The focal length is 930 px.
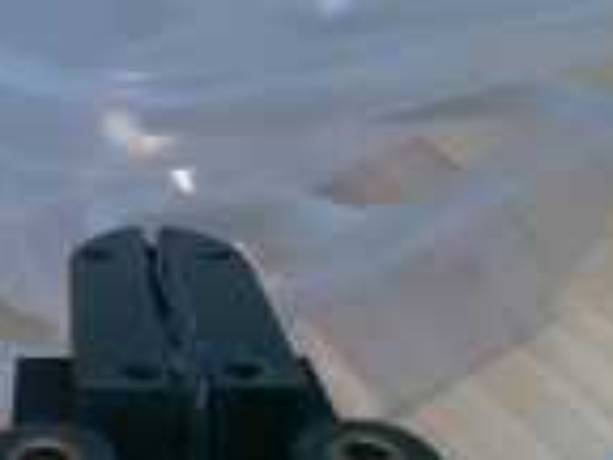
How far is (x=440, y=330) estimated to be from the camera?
246 millimetres

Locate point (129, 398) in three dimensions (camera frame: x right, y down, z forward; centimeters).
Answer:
(-1.5, 1.4, 7.7)

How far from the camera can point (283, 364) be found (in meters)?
0.083

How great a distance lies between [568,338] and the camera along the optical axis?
28.5 centimetres

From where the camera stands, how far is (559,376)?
10.88 inches

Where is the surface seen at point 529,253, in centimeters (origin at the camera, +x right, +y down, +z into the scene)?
(5.2, 0.6, 24.3)

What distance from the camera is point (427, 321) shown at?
238mm

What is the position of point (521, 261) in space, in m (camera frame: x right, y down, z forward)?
(0.050, 0.008, 0.244)

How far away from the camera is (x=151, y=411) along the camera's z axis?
7.8 cm

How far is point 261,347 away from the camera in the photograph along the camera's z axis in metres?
0.085

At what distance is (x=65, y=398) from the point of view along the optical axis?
0.083 metres

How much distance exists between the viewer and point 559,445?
263 millimetres
